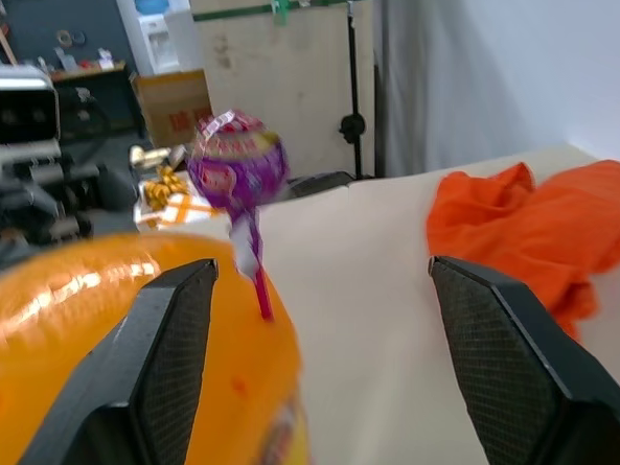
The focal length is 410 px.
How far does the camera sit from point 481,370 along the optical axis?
0.254ft

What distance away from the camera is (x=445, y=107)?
1109mm

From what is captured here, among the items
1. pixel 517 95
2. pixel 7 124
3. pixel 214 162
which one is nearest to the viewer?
pixel 214 162

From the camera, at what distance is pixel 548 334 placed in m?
0.066

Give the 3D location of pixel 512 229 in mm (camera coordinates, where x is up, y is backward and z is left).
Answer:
(3, -392, -192)

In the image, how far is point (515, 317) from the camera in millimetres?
69

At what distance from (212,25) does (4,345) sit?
964 mm

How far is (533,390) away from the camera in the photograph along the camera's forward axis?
0.204ft

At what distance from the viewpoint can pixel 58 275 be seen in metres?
0.160

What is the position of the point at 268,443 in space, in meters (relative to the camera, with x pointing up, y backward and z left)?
(-0.064, -0.123, 0.013)

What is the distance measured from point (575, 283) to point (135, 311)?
15.99 inches

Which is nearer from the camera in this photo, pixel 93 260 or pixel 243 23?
pixel 93 260

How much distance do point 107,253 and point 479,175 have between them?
625mm

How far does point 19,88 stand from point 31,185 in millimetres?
67

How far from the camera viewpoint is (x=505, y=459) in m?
0.069

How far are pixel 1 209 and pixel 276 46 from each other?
89.4 cm

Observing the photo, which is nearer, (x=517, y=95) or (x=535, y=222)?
(x=535, y=222)

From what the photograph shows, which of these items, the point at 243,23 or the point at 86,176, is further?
the point at 243,23

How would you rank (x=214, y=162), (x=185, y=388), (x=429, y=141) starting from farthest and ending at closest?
(x=429, y=141), (x=214, y=162), (x=185, y=388)

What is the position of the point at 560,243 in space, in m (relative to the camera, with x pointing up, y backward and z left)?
(-0.010, -0.370, -0.225)

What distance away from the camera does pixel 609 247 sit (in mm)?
396

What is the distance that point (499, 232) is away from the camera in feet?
1.313

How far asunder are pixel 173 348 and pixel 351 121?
43.37 inches
